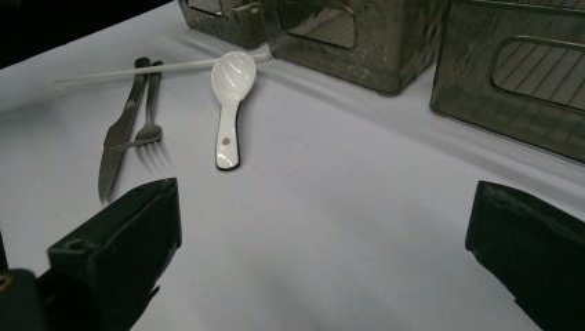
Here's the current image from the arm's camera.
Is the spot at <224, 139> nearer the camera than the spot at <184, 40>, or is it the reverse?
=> the spot at <224, 139>
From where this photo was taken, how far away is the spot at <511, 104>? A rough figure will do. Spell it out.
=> seven inches
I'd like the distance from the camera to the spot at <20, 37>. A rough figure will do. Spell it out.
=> eighteen inches
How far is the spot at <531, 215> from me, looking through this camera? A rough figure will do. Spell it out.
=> three inches
